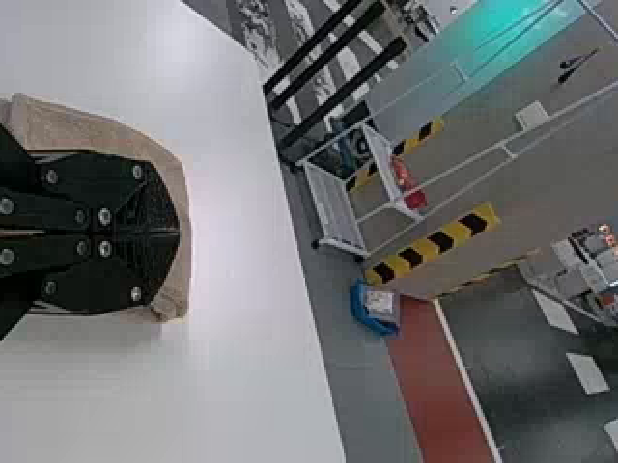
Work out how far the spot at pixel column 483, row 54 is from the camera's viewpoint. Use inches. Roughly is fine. 91 in
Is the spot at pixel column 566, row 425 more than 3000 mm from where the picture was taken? Yep
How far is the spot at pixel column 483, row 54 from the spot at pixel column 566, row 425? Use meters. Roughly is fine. 3.68 m
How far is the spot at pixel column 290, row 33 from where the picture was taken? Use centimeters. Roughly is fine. 367 cm
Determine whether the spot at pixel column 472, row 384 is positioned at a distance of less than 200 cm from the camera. Nope
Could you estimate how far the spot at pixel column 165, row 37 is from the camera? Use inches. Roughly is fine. 24 in
